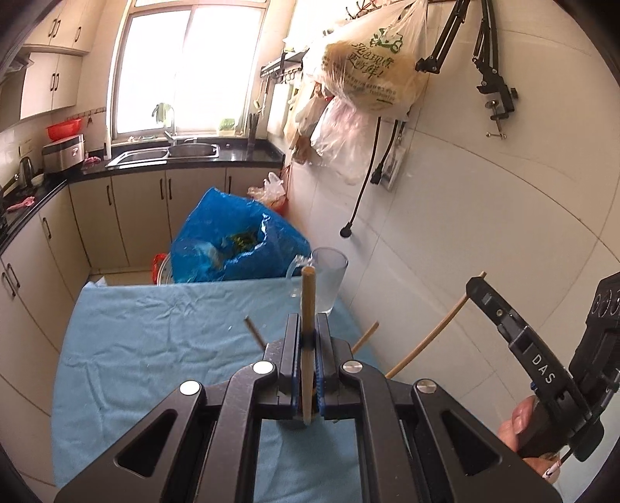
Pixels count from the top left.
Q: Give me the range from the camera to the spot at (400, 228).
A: 545 mm.
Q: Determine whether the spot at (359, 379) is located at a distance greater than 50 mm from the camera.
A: Yep.
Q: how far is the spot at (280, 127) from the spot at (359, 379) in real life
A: 1517 mm.
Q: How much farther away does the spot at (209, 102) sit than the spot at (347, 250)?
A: 667 mm.
